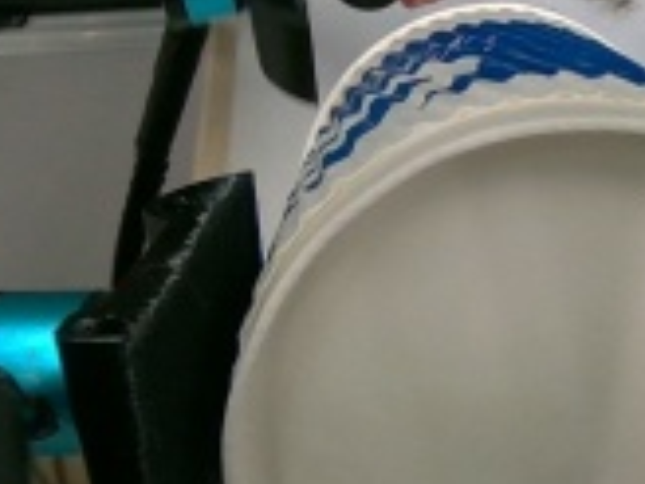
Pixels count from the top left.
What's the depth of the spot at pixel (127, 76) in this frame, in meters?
1.449 meters.
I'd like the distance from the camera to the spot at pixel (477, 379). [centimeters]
7.4 centimeters.
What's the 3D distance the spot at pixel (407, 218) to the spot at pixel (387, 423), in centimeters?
1.9 centimeters.
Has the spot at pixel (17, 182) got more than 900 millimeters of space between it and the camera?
Yes.
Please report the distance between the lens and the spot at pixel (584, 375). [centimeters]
7.2 centimeters.
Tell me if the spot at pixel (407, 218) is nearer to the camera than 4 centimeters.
No.
